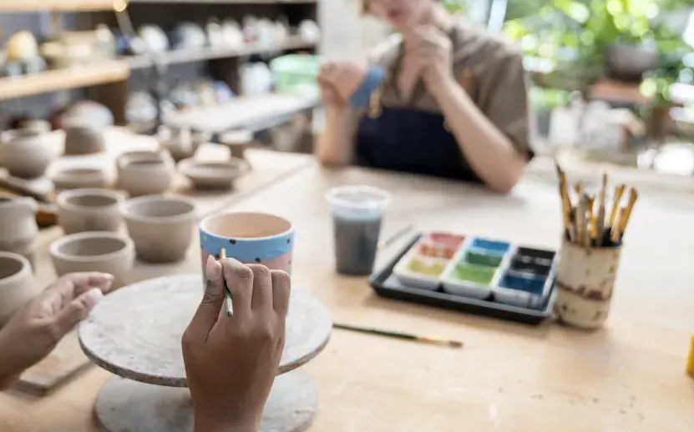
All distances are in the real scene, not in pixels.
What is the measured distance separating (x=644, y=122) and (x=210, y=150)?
392 centimetres

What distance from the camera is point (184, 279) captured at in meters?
1.03

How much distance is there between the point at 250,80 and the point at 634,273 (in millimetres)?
3839

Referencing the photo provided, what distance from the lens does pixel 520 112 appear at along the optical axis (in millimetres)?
2024

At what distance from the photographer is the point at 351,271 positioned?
50.9 inches

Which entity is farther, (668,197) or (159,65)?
(159,65)

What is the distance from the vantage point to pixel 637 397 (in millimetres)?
929

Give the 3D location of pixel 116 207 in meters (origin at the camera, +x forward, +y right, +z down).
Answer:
(1.38, -0.48, -0.02)

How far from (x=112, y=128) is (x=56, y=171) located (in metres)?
0.71

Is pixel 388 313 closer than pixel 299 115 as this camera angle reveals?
Yes

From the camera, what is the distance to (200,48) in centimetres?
420

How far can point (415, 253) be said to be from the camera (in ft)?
4.23

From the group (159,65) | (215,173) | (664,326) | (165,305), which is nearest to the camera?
(165,305)

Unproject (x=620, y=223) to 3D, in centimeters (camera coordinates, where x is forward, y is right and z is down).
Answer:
(106, 43, 1)

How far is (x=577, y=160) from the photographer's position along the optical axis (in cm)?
499

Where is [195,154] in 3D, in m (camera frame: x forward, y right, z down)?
(2.05, -0.47, -0.19)

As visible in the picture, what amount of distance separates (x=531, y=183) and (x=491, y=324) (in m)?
1.05

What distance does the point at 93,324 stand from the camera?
2.82 ft

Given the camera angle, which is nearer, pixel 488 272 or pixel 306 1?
pixel 488 272

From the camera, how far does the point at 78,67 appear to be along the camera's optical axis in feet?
10.4

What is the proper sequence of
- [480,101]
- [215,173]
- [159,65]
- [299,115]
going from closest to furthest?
1. [215,173]
2. [480,101]
3. [159,65]
4. [299,115]

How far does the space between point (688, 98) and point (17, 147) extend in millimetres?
4521

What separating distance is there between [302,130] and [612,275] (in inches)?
156
